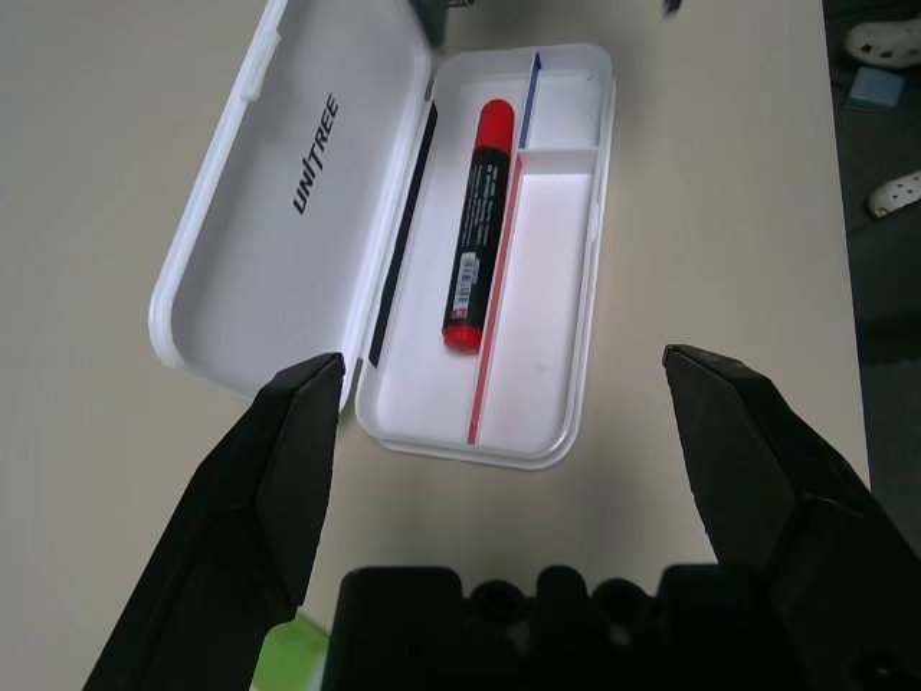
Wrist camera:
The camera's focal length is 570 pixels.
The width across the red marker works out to 1.7 cm.
